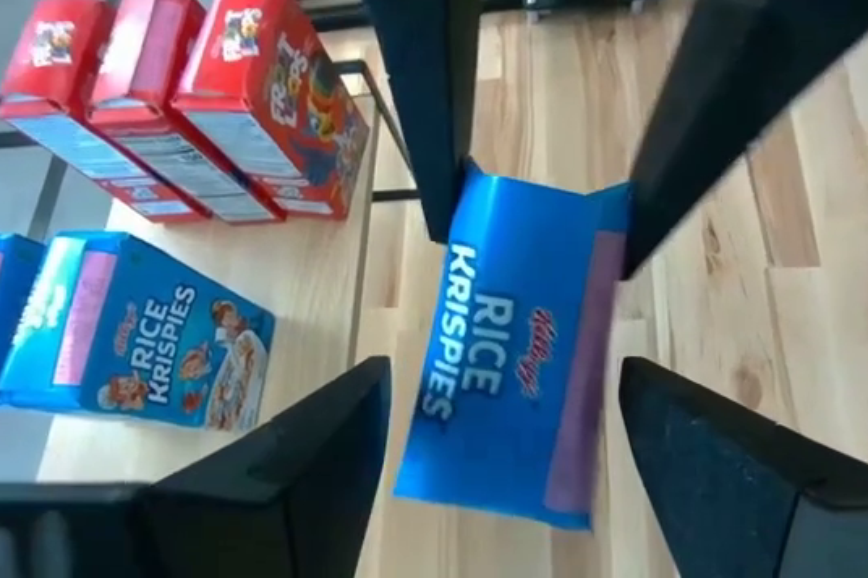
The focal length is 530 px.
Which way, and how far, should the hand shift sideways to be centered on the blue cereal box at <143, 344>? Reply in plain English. That's 6.0 inches left.
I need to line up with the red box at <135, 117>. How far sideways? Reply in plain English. Roughly 6.5 inches left for the red box at <135, 117>.
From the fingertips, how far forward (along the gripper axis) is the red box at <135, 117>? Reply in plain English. Close to 6.3 inches.
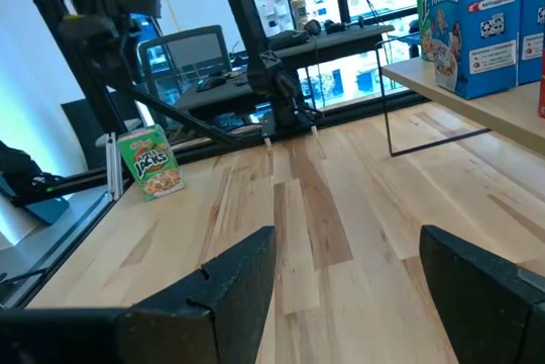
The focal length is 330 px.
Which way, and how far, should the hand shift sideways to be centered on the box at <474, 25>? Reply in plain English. That's 4.1 inches right.
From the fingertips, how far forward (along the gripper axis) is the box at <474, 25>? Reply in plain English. Close to 6.9 inches.
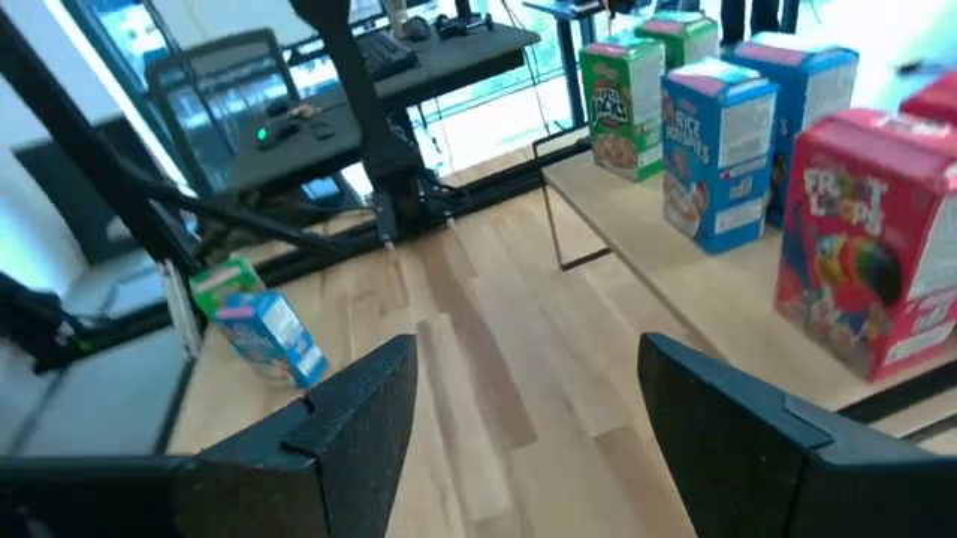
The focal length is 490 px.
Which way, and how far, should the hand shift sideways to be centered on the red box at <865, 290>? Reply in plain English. That's 6.8 inches right.
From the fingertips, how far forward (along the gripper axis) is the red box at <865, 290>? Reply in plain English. Close to 4.8 inches.
